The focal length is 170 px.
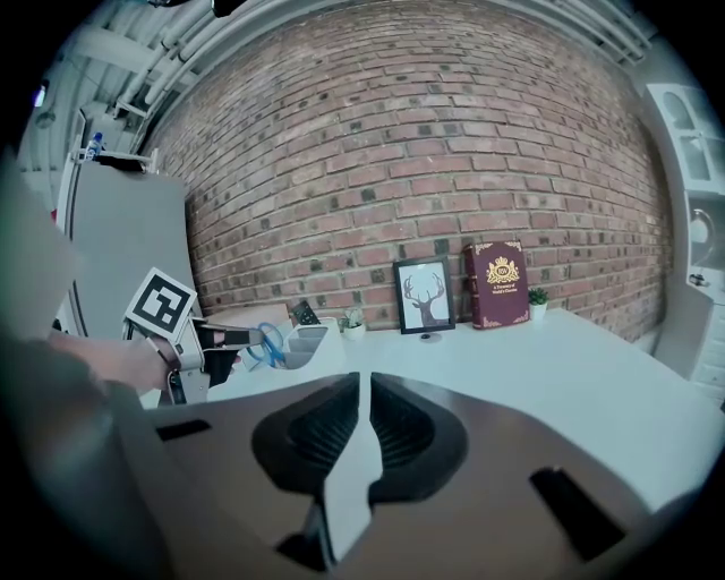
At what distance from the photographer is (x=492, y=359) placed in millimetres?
279

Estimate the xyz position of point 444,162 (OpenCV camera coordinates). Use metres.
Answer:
(0.226, -0.368, 0.389)

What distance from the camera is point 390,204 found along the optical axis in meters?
0.446

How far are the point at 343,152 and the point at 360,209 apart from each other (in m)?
0.193

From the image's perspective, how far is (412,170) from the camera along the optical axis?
41.1 centimetres

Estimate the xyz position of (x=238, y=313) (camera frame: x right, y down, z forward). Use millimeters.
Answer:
(-437, 71, 512)

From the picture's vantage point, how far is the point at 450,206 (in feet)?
1.368

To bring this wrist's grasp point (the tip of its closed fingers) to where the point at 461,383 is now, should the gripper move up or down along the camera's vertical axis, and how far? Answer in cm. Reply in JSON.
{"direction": "down", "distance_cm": 10.1}

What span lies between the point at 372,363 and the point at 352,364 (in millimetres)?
44

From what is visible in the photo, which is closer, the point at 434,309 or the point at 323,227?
the point at 434,309

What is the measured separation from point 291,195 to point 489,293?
0.649 meters

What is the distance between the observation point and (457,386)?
9.58 inches

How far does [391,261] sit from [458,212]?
0.236 metres

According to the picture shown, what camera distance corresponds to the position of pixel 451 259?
0.449 metres

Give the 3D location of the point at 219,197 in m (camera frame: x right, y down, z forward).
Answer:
(-0.613, -0.401, 0.536)

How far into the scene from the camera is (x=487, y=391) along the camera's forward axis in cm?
21.4

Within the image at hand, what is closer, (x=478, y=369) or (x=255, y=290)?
(x=478, y=369)

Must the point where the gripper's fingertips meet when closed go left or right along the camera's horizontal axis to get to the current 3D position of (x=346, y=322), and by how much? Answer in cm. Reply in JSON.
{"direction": "left", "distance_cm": 4.5}

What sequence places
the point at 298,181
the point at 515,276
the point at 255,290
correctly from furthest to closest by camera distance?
the point at 255,290 > the point at 298,181 > the point at 515,276

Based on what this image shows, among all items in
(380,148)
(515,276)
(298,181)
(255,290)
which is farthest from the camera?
(255,290)

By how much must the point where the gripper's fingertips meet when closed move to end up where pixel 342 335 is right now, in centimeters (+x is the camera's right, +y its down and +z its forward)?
(-6.1, 8.0, 40.6)

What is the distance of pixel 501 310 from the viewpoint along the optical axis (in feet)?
1.216

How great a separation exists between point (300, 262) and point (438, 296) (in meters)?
0.435

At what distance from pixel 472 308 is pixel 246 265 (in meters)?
0.776

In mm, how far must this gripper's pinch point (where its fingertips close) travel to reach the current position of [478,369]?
283

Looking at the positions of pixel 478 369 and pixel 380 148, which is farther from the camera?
pixel 380 148

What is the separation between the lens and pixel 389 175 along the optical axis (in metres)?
0.426
